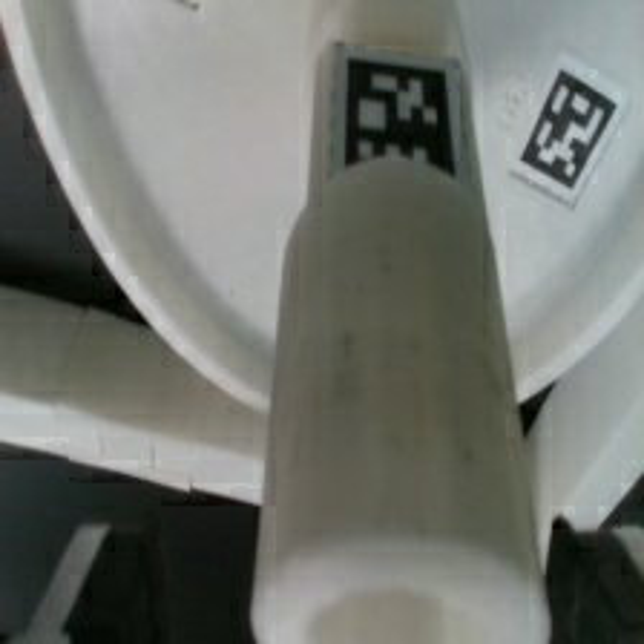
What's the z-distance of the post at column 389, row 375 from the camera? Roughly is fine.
around 6 centimeters

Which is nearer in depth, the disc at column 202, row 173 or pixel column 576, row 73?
pixel column 576, row 73

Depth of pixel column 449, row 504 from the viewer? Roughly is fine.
around 6 centimeters

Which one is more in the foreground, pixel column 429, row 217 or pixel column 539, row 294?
pixel column 429, row 217

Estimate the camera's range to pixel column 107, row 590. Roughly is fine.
around 7 centimeters

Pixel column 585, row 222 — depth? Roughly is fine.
around 16 centimeters

